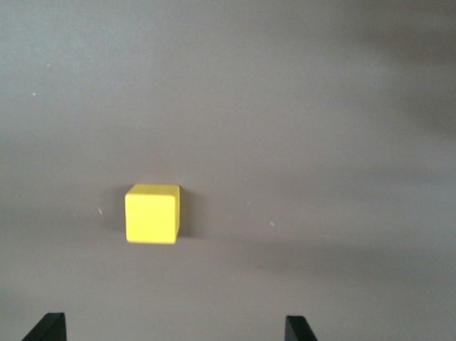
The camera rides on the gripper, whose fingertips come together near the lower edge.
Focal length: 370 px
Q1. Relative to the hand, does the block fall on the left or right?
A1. Left

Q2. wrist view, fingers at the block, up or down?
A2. Up

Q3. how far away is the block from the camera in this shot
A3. 37.0 cm

